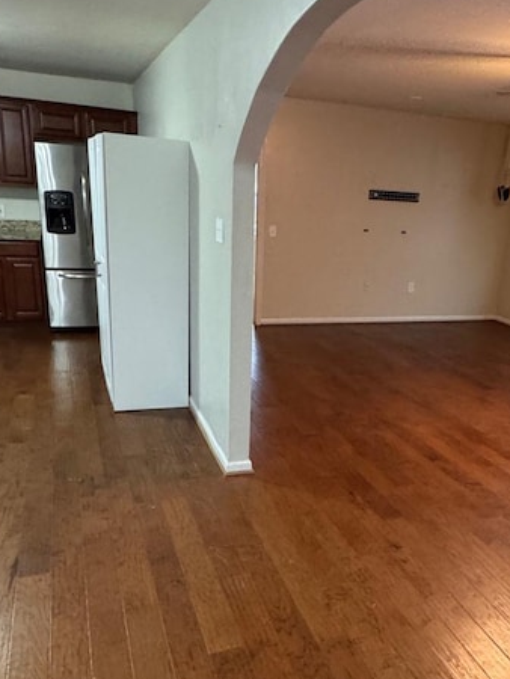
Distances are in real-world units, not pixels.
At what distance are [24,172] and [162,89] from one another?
2.08 meters

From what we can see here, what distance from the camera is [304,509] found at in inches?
117

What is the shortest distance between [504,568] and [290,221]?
16.9 ft

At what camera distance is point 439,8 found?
312cm

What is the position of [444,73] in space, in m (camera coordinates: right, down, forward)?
(1.45, -1.99, 4.75)

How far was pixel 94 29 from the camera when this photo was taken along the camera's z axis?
4456 millimetres

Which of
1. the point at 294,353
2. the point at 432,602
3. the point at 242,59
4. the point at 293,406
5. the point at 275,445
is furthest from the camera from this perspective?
the point at 294,353

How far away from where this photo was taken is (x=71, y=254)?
614cm

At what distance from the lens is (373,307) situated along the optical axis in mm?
7571

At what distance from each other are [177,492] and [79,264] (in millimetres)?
3609

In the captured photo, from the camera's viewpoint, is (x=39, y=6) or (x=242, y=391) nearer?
(x=242, y=391)

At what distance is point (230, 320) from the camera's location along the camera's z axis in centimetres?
326

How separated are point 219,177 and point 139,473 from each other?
161cm

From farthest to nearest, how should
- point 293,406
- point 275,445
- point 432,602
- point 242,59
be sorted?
point 293,406, point 275,445, point 242,59, point 432,602

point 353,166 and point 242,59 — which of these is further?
point 353,166

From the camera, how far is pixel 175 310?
4264 mm

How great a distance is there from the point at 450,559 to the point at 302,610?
2.48 ft

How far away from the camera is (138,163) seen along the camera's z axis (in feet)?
13.1

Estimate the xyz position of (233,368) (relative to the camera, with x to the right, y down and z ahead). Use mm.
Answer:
(-100, 167, 3281)

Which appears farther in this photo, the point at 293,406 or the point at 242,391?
the point at 293,406

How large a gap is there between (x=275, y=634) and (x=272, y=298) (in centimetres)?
532

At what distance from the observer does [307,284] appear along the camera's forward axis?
23.8ft

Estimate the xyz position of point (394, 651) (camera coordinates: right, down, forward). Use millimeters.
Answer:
(481, 1080, 1990)
